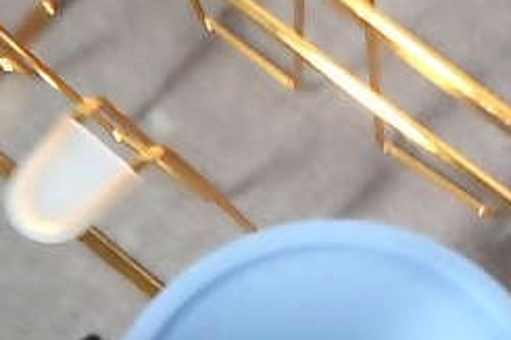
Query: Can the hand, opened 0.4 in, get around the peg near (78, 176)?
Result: No
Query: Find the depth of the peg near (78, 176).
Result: Approximately 188 mm
